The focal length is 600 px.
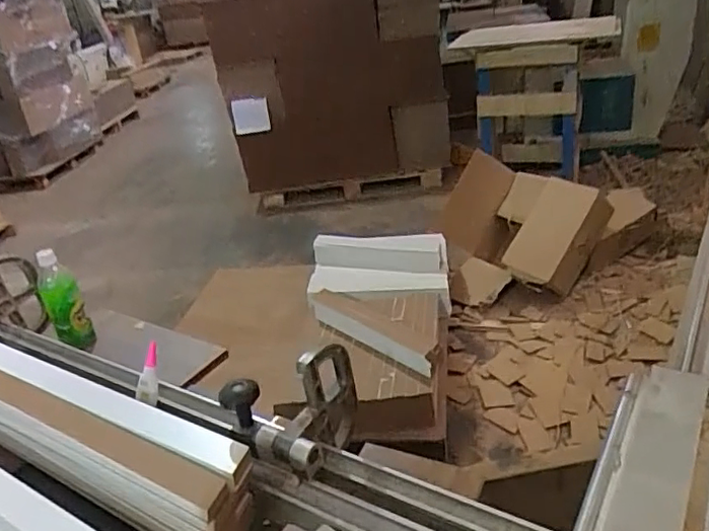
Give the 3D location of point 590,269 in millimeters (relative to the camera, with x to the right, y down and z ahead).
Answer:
(944, 15, 2378)

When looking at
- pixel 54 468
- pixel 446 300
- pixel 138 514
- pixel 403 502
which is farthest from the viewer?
pixel 446 300

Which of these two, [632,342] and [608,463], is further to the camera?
[632,342]

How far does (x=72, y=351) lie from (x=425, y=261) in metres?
1.557

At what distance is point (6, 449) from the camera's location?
88.4 cm

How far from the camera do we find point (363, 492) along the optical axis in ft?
2.209

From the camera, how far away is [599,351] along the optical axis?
213.8 centimetres

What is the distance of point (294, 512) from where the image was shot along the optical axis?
687mm

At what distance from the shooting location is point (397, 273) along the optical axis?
2.427m

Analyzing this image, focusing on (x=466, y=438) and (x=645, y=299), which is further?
(x=645, y=299)

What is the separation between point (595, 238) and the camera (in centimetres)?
234.3

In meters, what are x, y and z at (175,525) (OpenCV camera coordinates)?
(-0.202, 0.295, 0.678)

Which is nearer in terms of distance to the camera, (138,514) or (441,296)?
(138,514)

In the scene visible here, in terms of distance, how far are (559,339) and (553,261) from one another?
328 mm

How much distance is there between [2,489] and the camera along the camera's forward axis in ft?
2.328

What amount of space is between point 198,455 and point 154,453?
0.190 ft

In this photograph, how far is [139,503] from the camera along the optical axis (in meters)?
0.712

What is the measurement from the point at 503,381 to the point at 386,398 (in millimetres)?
535

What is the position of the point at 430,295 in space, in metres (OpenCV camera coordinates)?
(0.291, 0.115, 2.277)

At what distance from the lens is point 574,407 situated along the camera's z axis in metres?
1.956

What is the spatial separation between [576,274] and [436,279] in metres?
0.559

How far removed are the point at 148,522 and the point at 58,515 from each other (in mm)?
104

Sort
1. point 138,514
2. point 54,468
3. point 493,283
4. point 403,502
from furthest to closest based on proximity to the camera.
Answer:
point 493,283 → point 54,468 → point 138,514 → point 403,502
